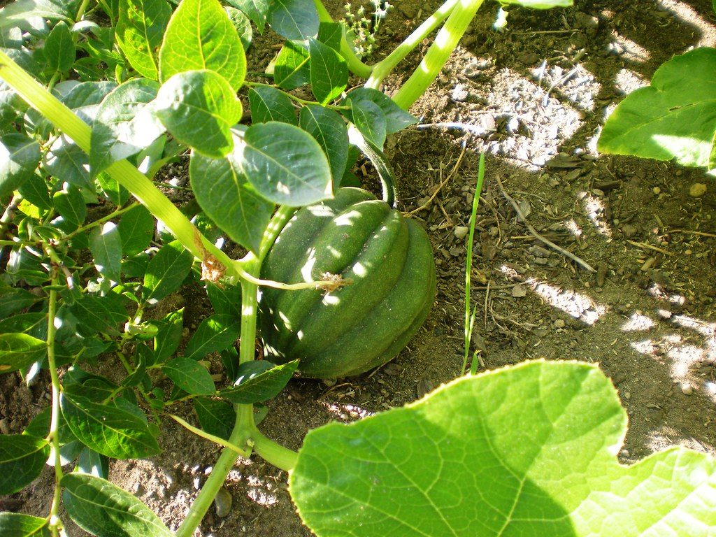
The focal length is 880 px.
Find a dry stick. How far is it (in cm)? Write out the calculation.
Location: (538, 233)
Edge pixels: (495, 177), (596, 271)
Span in pixels = √((596 - 495)² + (271 - 177)²) = 138 px
Real span ≈ 10.9 cm
Distance from the camera = focal length × real span / span in pixels = 880 × 10.9 / 138 = 69.5 cm
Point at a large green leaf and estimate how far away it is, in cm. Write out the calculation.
Location: (231, 198)
Edge pixels: (199, 153), (259, 242)
Span in pixels = √((259 - 199)² + (242 - 153)²) = 107 px
Real span ≈ 5.4 cm
Distance from the camera = focal length × real span / span in pixels = 880 × 5.4 / 107 = 44.4 cm
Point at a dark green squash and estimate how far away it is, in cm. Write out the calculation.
Location: (351, 306)
Edge pixels: (299, 369), (396, 210)
Span in pixels = √((396 - 299)² + (369 - 210)²) = 186 px
Real span ≈ 13.1 cm
Distance from the camera = focal length × real span / span in pixels = 880 × 13.1 / 186 = 62.0 cm
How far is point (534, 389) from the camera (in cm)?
42.3
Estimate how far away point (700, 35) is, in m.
0.707
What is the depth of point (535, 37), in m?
0.742
